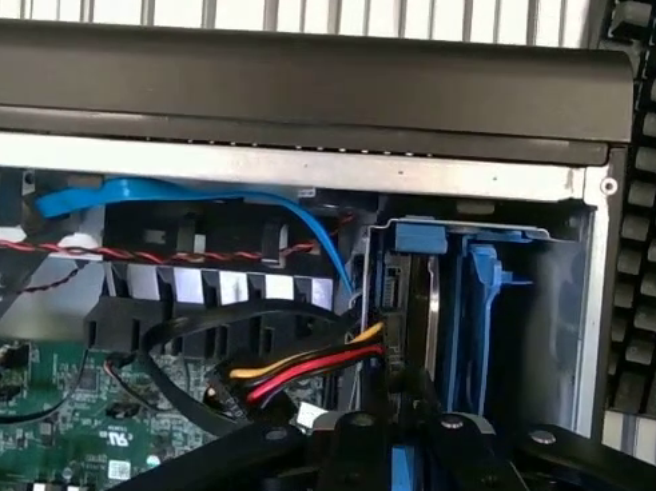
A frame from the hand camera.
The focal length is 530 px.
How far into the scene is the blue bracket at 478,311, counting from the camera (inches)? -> Depth: 7.8 inches.
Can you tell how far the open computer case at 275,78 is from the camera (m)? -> The depth is 0.157 meters.
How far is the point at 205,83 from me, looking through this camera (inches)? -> It's roughly 6.3 inches from the lens.
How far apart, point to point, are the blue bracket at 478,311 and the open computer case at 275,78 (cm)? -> 11.3 centimeters or so.
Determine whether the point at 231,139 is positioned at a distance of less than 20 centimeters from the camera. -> yes
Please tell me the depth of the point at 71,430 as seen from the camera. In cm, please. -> It's 33.3 centimeters away.
